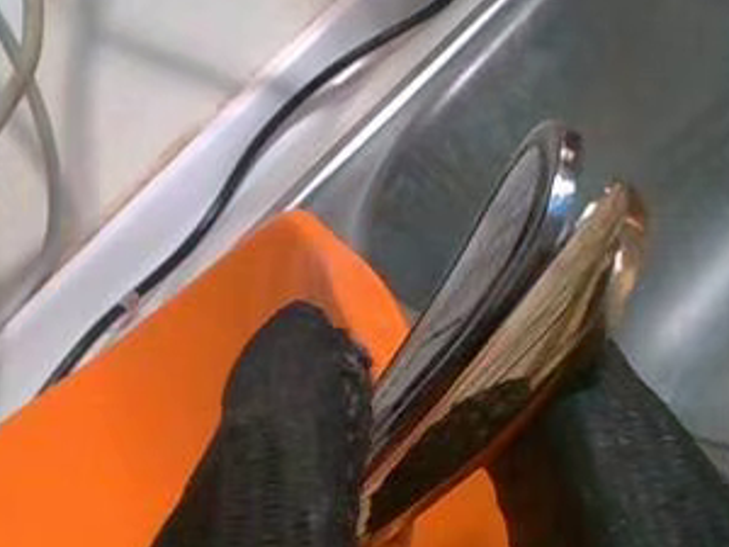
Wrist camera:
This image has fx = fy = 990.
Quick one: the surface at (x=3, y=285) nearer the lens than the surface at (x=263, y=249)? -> No.
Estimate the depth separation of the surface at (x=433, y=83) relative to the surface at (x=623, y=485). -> The extra depth of the surface at (x=433, y=83) over the surface at (x=623, y=485) is 344 mm.
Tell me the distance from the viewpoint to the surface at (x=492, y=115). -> The distance from the camera to the surface at (x=492, y=115) is 412 mm.
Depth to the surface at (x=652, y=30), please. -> The range from the camera to the surface at (x=652, y=30) is 436 mm.
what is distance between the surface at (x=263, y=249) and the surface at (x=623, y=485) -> The 3D distance between the surface at (x=263, y=249) and the surface at (x=623, y=485) comes to 139 mm.
